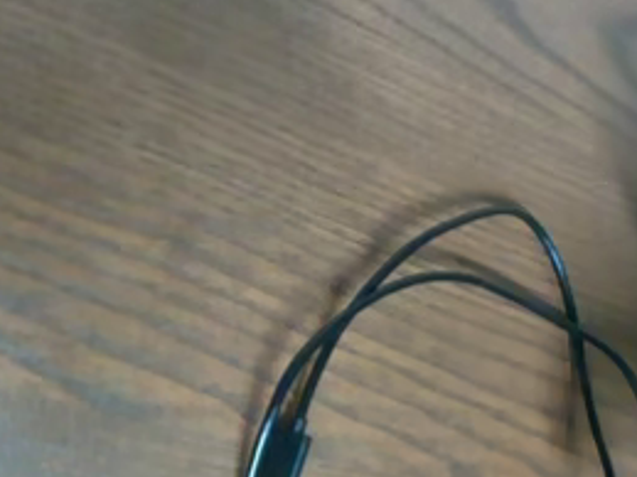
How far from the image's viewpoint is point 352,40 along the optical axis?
0.369m

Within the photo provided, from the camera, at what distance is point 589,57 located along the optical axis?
427 mm

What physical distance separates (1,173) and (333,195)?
0.451 feet

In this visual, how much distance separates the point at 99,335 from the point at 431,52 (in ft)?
0.665

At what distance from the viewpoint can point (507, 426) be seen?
0.375m

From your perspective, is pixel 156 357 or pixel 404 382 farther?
pixel 404 382

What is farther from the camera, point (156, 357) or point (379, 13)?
point (379, 13)

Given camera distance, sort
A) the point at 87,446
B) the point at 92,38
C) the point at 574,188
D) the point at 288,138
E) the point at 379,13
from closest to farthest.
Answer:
the point at 87,446, the point at 92,38, the point at 288,138, the point at 379,13, the point at 574,188

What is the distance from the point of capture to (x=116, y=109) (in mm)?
318

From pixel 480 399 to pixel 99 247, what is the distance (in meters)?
0.186

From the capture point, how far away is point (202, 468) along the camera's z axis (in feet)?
1.023

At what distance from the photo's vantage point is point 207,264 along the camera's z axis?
0.325m

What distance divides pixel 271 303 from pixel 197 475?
76 mm

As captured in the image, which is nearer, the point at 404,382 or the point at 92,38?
the point at 92,38

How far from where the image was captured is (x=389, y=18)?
14.92 inches

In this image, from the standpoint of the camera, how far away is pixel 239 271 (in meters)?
0.330

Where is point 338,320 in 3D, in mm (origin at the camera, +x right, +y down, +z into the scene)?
(8, 36, 345)

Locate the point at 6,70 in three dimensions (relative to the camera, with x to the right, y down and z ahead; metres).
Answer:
(-0.119, -0.064, 0.302)

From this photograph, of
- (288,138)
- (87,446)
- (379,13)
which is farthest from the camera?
(379,13)

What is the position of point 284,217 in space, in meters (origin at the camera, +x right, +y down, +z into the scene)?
(-0.015, -0.008, 0.342)

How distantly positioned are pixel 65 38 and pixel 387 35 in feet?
0.478

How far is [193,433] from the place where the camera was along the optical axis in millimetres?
312

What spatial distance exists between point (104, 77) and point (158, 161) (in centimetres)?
3.9
